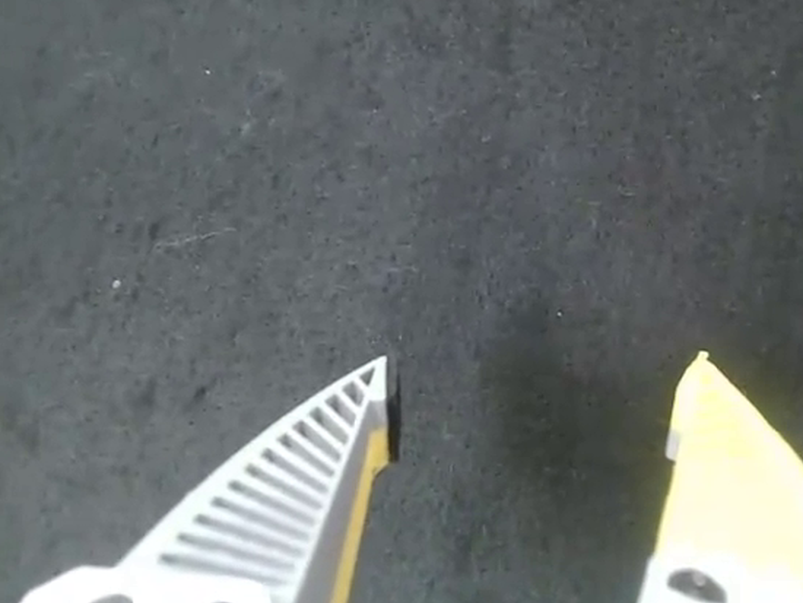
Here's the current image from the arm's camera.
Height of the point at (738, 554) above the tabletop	77 mm
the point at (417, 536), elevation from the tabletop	0 mm
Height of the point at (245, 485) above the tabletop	70 mm
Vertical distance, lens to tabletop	164 mm
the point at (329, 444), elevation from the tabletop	61 mm
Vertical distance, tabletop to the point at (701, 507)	69 mm
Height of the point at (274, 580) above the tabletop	84 mm
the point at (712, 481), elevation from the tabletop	64 mm
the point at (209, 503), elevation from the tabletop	74 mm
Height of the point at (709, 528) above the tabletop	73 mm
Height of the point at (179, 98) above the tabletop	0 mm
